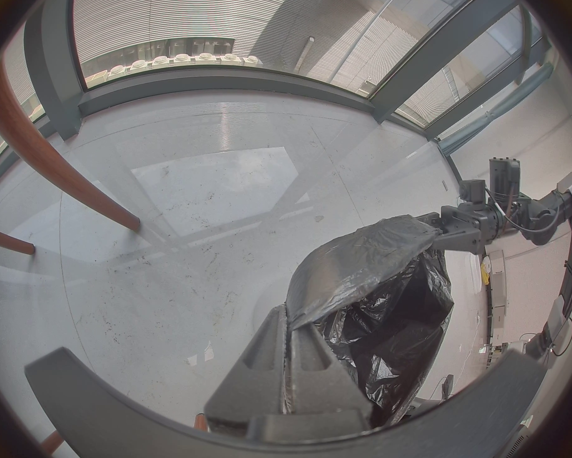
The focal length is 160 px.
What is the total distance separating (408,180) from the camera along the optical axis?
0.768 meters

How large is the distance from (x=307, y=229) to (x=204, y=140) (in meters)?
0.353

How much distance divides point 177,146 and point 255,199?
24.4cm

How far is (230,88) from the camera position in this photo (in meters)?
0.446

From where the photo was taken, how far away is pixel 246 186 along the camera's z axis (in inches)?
14.70

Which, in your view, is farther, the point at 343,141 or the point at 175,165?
the point at 343,141

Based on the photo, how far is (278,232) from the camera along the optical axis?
376 millimetres

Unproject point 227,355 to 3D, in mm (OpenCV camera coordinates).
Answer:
(-112, 247, 259)

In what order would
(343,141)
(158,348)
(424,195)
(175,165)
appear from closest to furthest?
(158,348) → (175,165) → (343,141) → (424,195)

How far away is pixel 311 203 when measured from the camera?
0.436 metres

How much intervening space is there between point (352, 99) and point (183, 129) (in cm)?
82.8

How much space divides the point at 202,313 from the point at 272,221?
24.2cm

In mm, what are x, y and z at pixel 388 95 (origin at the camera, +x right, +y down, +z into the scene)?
(638, -815, 720)

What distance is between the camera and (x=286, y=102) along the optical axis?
20.87 inches

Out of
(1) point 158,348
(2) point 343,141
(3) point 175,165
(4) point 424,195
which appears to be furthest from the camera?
(4) point 424,195

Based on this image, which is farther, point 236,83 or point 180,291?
point 236,83

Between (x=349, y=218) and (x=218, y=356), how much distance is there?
0.484 metres

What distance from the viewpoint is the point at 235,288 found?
11.99 inches

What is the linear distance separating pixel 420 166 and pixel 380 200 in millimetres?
833

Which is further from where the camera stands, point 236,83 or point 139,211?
point 236,83

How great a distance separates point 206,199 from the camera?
329 mm

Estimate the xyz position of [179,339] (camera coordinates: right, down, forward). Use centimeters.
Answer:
(-19.8, 20.9, 23.5)

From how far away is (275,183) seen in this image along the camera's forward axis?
40.8cm
